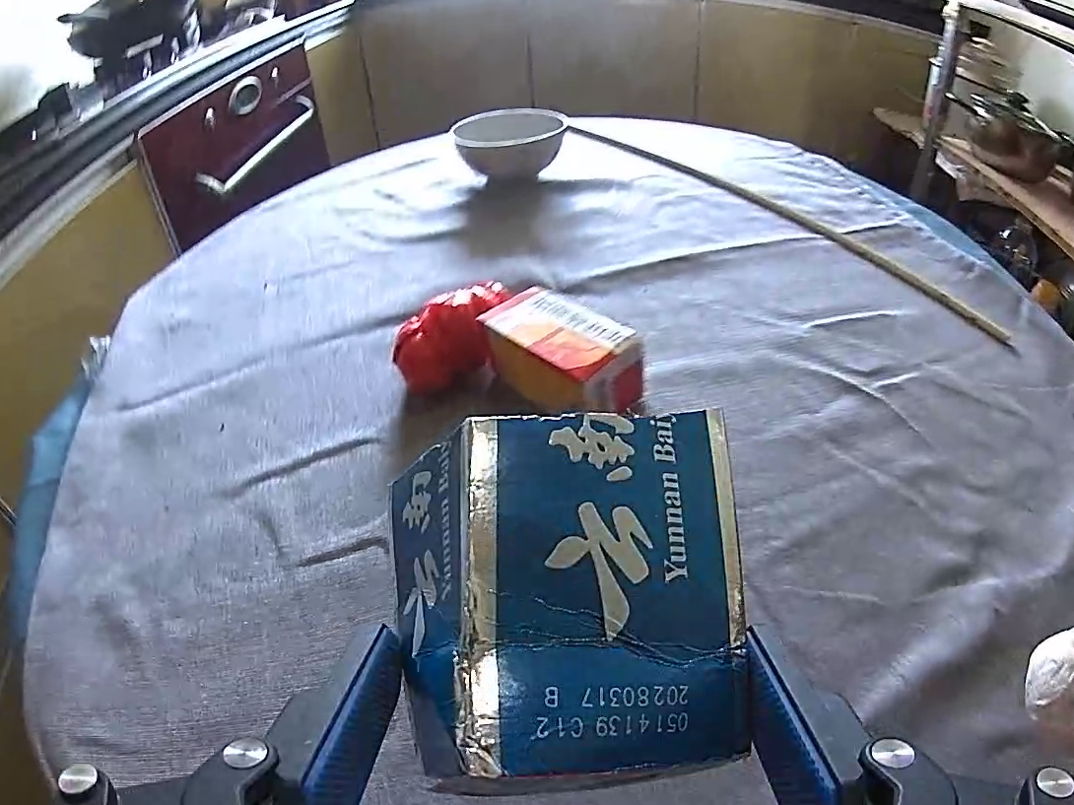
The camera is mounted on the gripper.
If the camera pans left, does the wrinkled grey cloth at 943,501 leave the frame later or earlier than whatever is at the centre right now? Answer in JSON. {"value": "earlier"}
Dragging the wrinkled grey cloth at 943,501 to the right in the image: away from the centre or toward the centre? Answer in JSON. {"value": "away from the centre"}
